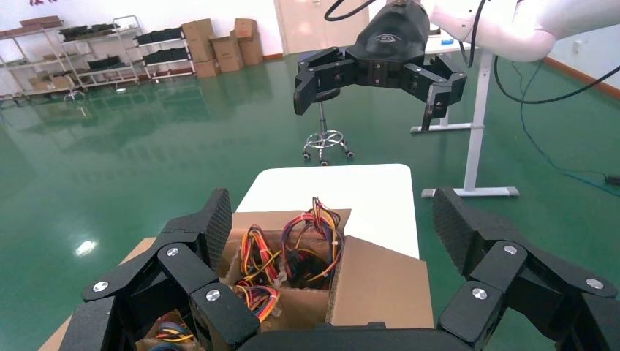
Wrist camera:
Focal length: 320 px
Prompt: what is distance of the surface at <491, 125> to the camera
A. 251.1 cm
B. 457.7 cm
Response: A. 251.1 cm

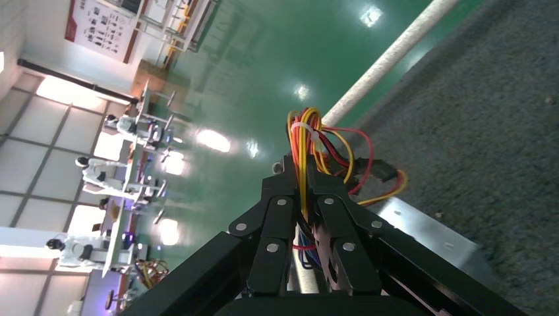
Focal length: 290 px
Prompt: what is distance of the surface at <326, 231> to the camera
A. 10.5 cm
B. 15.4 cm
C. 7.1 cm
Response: A. 10.5 cm

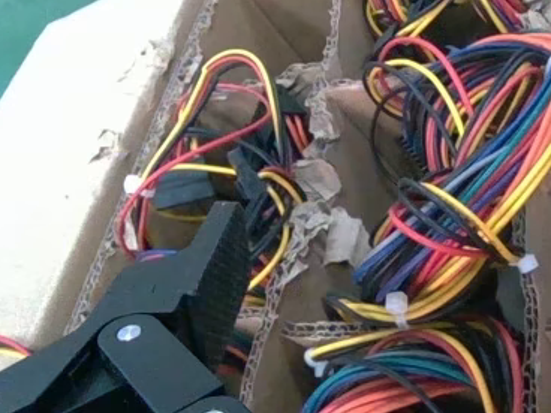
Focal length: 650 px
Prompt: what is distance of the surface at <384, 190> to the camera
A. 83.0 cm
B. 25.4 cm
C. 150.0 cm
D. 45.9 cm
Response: B. 25.4 cm

